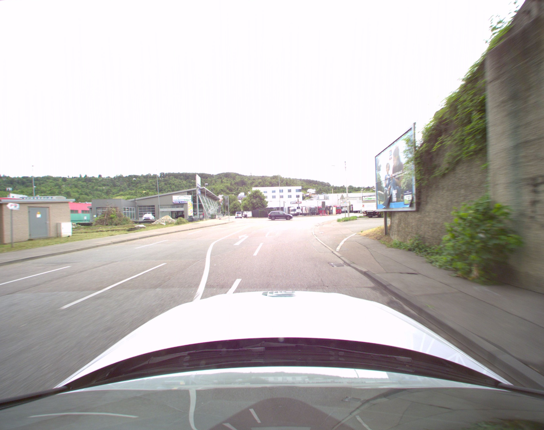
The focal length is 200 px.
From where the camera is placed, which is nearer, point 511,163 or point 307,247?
point 511,163

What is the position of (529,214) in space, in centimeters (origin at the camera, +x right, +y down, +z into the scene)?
(399, 1, 320)

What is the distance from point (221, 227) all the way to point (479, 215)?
21.2 m

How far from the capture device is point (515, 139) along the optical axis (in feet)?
10.9

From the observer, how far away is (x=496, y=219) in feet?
12.1

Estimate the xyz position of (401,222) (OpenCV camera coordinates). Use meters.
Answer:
(4.73, 0.34, 7.68)

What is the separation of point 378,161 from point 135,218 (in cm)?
6436

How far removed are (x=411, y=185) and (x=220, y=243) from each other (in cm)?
859

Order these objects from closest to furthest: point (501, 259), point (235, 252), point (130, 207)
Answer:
1. point (501, 259)
2. point (235, 252)
3. point (130, 207)

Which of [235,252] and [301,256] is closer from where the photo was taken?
[301,256]

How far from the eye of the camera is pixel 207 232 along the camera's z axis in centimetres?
1659

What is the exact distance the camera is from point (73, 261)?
733 cm

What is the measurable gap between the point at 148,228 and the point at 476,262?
24570 mm

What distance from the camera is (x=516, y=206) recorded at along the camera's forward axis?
11.0 ft

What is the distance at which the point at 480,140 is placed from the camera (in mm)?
4037

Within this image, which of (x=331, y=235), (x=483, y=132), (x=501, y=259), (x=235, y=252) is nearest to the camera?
(x=501, y=259)

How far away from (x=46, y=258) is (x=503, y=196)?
13.8 m

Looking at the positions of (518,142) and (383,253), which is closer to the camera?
(518,142)

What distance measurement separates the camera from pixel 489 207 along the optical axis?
3517 millimetres

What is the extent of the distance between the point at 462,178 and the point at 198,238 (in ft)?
41.5

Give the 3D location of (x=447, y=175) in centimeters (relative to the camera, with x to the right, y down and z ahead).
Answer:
(465, -103, 551)

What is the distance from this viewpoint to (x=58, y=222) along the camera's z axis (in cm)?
1625

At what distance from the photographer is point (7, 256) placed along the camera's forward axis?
786cm
